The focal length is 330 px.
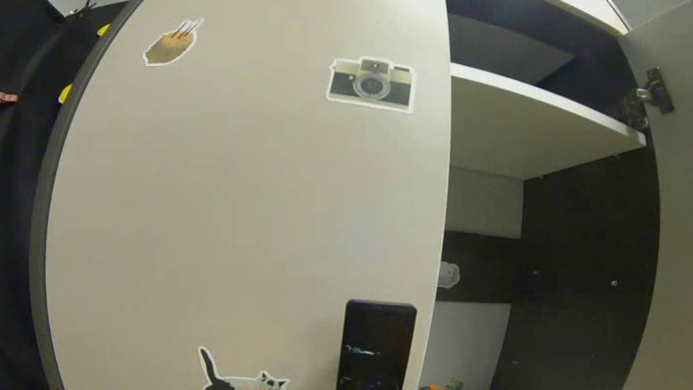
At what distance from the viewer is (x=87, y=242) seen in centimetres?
15.0

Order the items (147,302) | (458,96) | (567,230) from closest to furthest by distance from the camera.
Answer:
(147,302)
(458,96)
(567,230)

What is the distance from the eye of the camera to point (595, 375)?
0.712 feet

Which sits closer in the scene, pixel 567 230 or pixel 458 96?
pixel 458 96

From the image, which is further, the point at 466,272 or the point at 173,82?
the point at 466,272

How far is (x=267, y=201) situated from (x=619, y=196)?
0.350m

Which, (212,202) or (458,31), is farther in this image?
(458,31)

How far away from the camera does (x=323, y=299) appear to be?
0.153 meters

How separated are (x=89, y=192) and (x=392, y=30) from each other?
0.227 metres

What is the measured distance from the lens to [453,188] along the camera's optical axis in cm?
45.2

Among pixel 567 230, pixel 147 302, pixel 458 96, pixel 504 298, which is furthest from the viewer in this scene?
pixel 504 298

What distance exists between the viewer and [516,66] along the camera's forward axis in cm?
39.7

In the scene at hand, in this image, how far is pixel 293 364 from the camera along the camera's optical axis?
0.476 feet

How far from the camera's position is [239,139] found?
16.7 cm

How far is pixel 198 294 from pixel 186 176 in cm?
7.3

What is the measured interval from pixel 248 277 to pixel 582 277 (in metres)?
0.367

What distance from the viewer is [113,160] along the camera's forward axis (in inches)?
6.32

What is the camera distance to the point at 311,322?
0.150 metres

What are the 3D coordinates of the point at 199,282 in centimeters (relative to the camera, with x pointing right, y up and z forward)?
(-7.8, -5.0, 15.1)

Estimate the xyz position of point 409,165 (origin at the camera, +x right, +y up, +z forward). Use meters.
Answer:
(0.033, 0.018, 0.169)

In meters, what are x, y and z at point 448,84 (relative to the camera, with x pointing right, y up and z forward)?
(0.061, 0.079, 0.181)

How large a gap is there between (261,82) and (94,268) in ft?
0.534

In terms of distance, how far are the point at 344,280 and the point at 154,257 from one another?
0.107 metres
